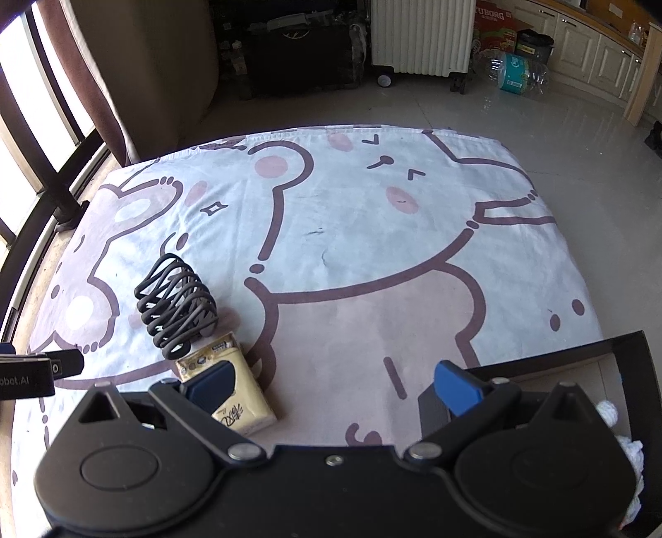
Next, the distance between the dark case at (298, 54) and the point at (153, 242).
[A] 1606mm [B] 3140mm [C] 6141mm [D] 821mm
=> D
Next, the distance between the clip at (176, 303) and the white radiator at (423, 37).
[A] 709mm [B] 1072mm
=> B
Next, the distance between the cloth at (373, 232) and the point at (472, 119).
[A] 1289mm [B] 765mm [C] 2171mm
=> B
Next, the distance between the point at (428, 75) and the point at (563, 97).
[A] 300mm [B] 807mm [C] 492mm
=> B
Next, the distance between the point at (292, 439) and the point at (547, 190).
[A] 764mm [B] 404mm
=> A
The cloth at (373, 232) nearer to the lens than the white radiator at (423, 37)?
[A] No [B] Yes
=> B
